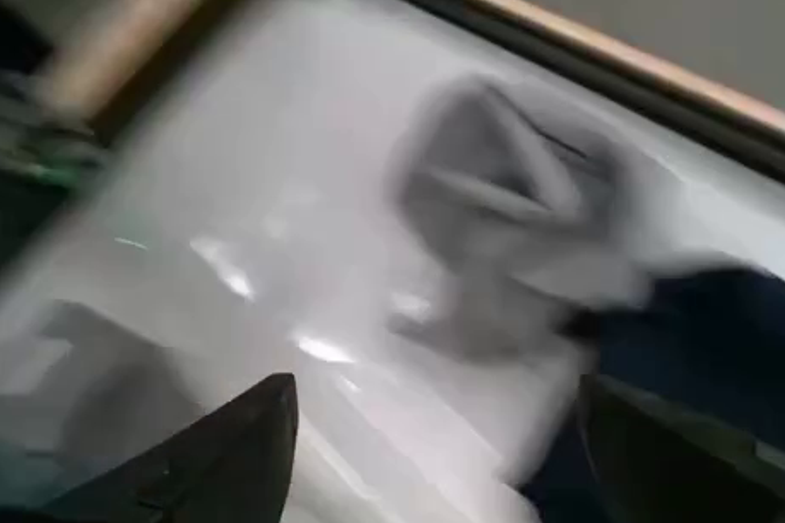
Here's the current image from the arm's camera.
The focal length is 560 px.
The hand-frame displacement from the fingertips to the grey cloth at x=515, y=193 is 6 centimeters right, 0 centimeters up and 22 centimeters forward.
